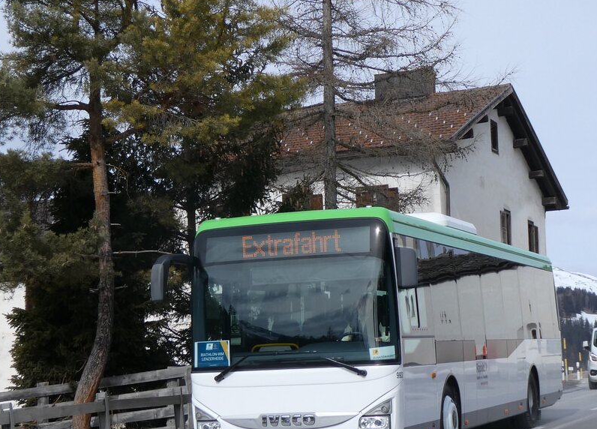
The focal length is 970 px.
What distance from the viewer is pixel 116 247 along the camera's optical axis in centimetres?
1801

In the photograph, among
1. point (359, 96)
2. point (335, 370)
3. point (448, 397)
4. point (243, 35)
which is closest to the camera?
point (335, 370)

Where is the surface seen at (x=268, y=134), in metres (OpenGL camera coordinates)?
(-0.61, 1.59, -19.42)

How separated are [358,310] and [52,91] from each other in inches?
330

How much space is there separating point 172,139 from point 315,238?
4.93 meters

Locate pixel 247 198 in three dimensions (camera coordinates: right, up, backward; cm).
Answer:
(-103, 33, -1987)

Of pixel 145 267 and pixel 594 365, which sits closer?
pixel 145 267

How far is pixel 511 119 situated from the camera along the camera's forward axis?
126 feet

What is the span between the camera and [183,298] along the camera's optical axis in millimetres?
18977

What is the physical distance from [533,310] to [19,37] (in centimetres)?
1073

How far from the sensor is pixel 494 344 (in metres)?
15.9

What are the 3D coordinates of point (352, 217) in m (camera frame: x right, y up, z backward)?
(0.65, -0.03, -11.69)

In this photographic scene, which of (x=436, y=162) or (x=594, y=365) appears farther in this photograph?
(x=594, y=365)

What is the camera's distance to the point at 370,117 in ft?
65.7

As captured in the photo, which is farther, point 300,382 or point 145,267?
point 145,267

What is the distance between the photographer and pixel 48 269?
14761 mm

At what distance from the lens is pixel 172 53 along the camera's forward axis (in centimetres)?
1544

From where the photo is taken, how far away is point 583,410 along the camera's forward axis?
21.7m

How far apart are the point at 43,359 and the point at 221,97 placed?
19.5 feet

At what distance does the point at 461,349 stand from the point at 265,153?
7290 mm

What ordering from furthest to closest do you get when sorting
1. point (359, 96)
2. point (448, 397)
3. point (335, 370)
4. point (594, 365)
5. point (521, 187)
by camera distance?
point (521, 187) > point (594, 365) > point (359, 96) > point (448, 397) > point (335, 370)

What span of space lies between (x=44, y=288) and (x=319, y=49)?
8.28 metres

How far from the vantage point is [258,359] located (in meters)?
11.4
